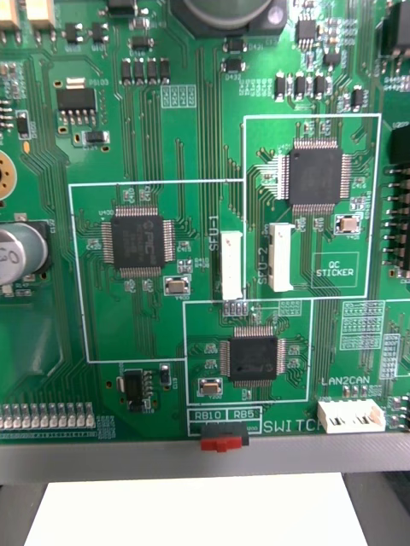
Please verify whether the lens is less than 4.5 inches from the point at x=383, y=346. Yes or no? yes
For this image, determine the depth of the point at x=111, y=387. Roughly is fine. The depth is 3 inches.
The point at x=111, y=387 is how far from the point at x=143, y=269? Roughly is fine. Straight line: 1 inch.
